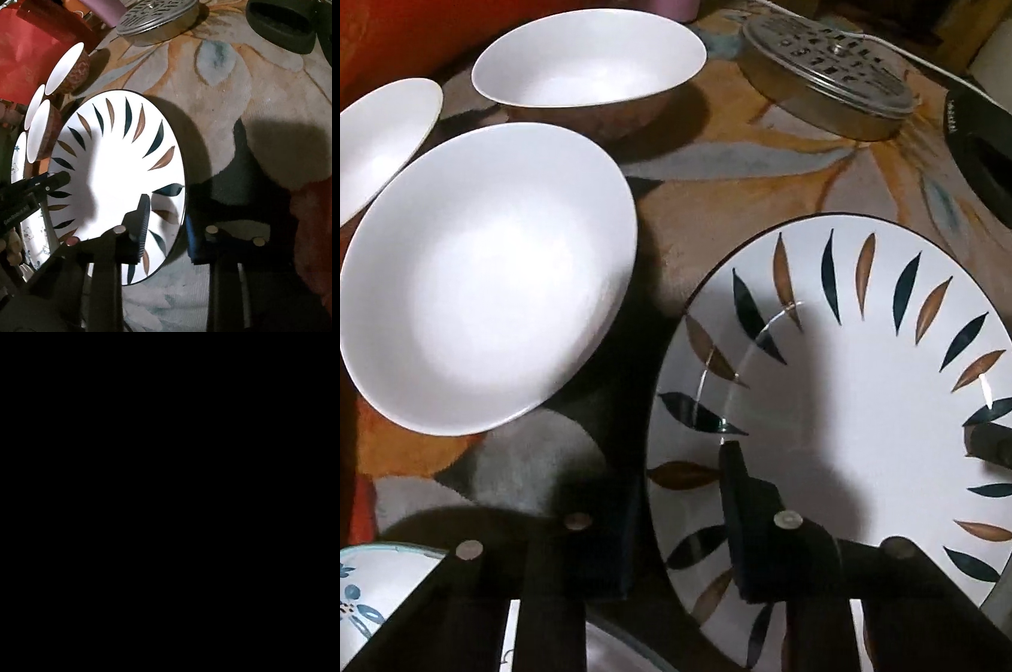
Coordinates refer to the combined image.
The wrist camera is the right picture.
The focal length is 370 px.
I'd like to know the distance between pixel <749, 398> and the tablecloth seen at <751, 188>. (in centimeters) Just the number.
10.8
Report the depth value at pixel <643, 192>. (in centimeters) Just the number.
16.7
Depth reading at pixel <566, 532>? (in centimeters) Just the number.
7.1
